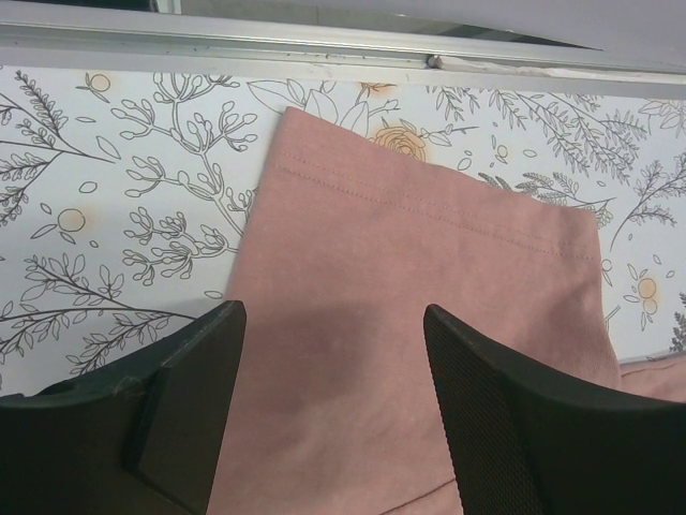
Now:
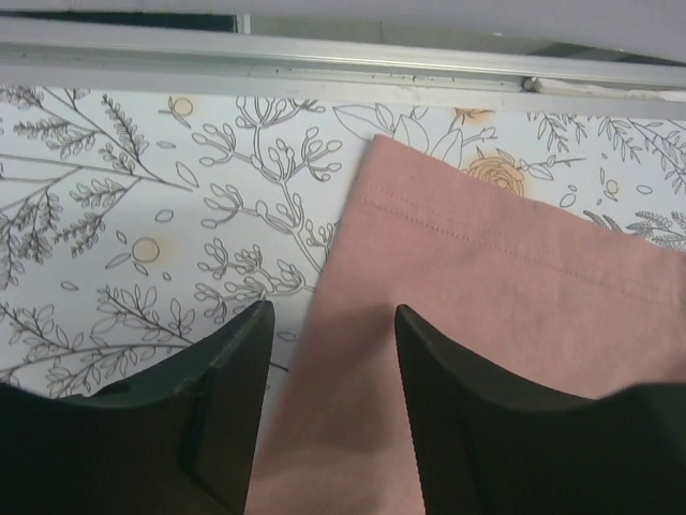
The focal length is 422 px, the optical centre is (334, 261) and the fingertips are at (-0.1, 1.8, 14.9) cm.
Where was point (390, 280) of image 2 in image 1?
[306, 239]
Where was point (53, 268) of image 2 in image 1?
out of view
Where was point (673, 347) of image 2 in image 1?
[555, 287]
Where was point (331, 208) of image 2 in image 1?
[249, 176]
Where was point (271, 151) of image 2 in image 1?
[190, 125]
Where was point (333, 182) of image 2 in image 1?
[250, 152]
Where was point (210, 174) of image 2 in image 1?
[131, 147]
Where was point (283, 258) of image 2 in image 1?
[206, 223]
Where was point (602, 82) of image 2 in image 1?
[496, 59]
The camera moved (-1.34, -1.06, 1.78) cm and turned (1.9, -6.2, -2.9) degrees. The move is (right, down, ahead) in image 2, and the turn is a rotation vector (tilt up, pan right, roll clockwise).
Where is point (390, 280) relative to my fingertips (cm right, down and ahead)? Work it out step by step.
Match in image 1: (306, 239)
Lens distortion: small
With the camera's turn undone = (306, 239) rotated by (-1.9, 6.2, 2.9) degrees = (352, 253)
Shift in x = 352 - 390 = -38 px
Pixels from centre = 352 - 334 = 18 px
Depth = (focal length × move right - pixels from centre × move ahead) / shift = (422 × (-1.34) - 18 × 1.78) / (-38) = (-565.48 - 32.04) / (-38) = -597.52 / (-38) = 15.7 cm
Right of the camera = (x - centre x) × depth / focal length = (390 - 334) × 15.7 / 422 = 2.1 cm
Down from the camera = (y - centre y) × depth / focal length = (280 - 261) × 15.7 / 422 = 0.7 cm
From the fingertips = (right, down, depth) - fingertips = (2.1, 0.7, 15.7) - (-0.1, 1.8, 14.9) = (2.2, -1.1, 0.8) cm
Between the fingers? maybe
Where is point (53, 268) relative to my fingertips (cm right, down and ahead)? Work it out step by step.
Match in image 1: out of view, so can't triangulate
Depth ≈ 14.3 cm
Right of the camera ≈ -9.7 cm
Down from the camera ≈ 0.3 cm
From the fingertips = (right, down, depth) - fingertips = (-9.7, 0.3, 14.3) - (-0.1, 1.8, 14.9) = (-9.6, -1.5, -0.6) cm
Between the fingers? no
